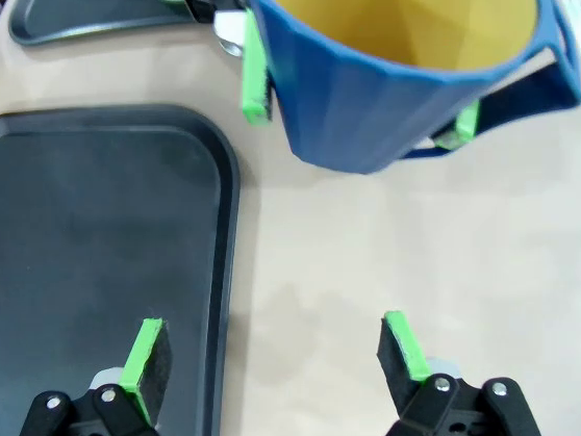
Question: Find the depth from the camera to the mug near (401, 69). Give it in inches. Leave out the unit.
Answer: 2.5

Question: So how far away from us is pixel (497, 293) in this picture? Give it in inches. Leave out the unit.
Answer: 9.1

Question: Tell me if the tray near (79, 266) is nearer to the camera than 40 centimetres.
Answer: Yes

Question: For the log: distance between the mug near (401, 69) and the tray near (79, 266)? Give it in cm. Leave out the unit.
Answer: 24.8

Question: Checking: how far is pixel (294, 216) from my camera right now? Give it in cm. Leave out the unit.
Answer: 24.2

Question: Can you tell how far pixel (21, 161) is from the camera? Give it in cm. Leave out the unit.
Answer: 24.8

